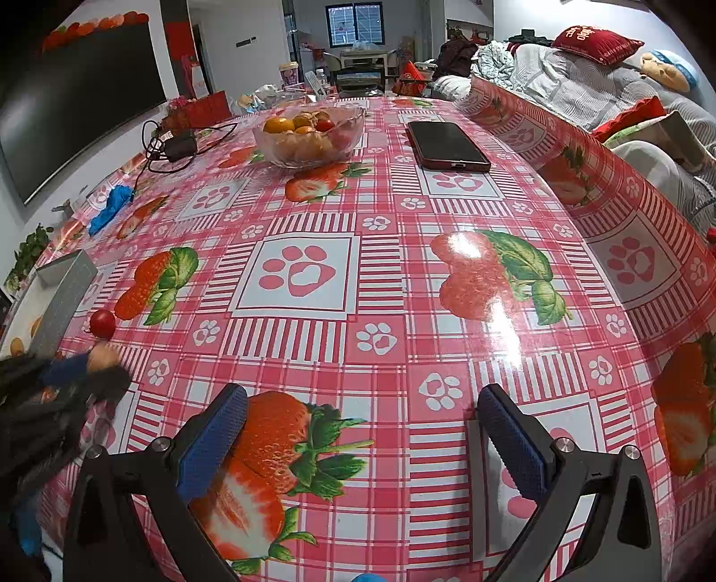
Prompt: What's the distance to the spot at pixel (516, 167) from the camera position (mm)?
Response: 248 mm

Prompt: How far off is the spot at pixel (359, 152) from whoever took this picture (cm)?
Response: 28.1 cm

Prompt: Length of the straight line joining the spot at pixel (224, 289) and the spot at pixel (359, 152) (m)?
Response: 0.221 m

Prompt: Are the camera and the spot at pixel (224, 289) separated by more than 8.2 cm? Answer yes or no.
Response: yes

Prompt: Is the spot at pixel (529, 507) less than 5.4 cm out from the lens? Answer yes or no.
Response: no

